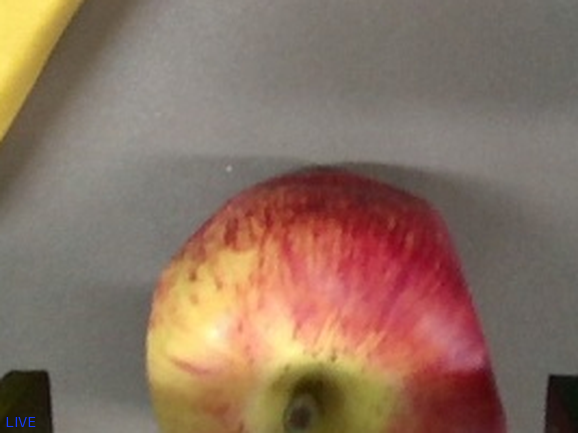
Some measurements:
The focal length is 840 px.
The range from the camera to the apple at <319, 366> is 14.9 centimetres.
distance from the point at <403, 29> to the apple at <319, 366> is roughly 8.4 centimetres
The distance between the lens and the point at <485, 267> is 20.4 centimetres.
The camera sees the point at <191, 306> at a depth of 14.9 centimetres.
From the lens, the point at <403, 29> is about 19.1 centimetres away.
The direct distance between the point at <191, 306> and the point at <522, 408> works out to 10.3 centimetres.
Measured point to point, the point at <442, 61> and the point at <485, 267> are 5.1 centimetres apart.
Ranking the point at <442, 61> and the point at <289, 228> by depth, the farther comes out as the point at <442, 61>.
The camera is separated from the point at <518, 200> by 19.9 centimetres.
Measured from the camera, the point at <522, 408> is 21.2 centimetres away.
